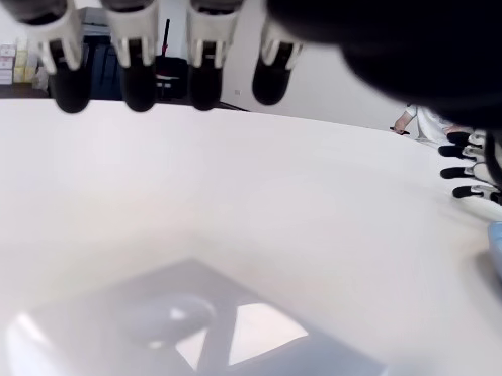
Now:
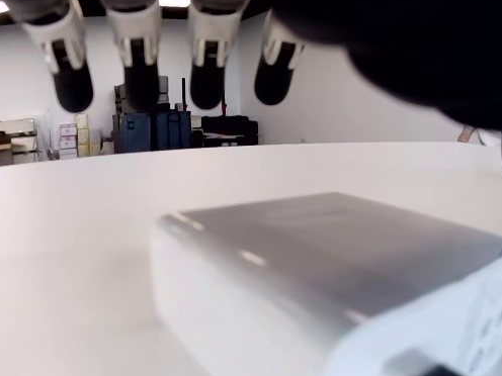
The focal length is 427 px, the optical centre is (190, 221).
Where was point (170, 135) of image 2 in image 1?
[105, 69]
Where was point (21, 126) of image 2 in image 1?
out of view
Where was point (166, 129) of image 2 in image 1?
[102, 63]
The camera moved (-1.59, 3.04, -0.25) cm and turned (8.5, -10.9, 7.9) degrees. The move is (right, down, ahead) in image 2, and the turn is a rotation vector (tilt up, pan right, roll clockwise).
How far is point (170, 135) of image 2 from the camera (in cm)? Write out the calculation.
Same point in image 1: (105, 69)
Lens distortion: too large to triangulate
Depth by eye ≈ 420.7 cm
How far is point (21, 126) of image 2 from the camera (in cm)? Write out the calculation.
Same point in image 1: out of view, so can't triangulate
Depth by eye ≈ 485.2 cm
